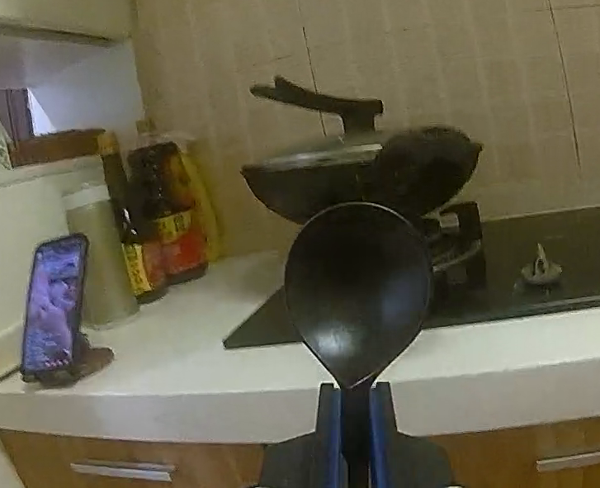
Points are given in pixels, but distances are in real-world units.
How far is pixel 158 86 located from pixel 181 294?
1.592ft

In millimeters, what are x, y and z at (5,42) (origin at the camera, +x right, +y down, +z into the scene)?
(-523, -357, 733)

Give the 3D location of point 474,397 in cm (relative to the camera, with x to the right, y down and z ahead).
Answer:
(12.4, 10.9, 33.7)

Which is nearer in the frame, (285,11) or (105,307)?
(105,307)

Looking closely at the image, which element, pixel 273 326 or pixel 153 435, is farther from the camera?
pixel 273 326

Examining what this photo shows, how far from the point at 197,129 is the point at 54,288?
22.35 inches

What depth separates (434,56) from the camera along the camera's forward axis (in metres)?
0.839

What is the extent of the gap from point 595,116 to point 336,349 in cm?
85.5

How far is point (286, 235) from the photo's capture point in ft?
3.262

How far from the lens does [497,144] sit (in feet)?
2.752

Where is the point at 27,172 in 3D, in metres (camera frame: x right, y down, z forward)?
(-0.419, -0.113, 0.696)

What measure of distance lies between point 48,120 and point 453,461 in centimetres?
112.8

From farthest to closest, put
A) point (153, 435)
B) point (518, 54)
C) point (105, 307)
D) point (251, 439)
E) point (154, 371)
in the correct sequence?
point (518, 54)
point (105, 307)
point (154, 371)
point (153, 435)
point (251, 439)

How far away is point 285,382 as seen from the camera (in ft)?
1.281

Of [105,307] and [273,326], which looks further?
[105,307]

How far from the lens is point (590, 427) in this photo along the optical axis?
32.2 centimetres

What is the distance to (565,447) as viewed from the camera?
0.332 meters

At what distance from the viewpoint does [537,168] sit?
825mm

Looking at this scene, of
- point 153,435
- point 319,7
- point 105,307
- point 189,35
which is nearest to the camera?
point 153,435

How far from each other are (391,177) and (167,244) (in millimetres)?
453

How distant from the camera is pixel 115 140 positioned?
763mm

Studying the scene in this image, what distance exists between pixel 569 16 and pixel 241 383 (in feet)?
2.654

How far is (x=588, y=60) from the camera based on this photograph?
2.462ft
